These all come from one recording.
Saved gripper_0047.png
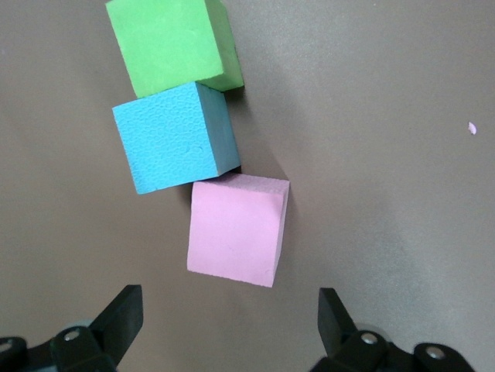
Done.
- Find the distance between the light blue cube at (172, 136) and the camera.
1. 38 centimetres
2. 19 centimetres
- 2
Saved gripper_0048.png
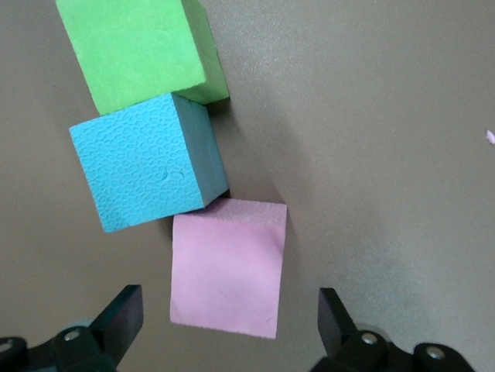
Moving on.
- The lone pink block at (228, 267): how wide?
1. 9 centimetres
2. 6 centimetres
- 2
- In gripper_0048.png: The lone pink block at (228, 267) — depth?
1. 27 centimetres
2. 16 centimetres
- 2
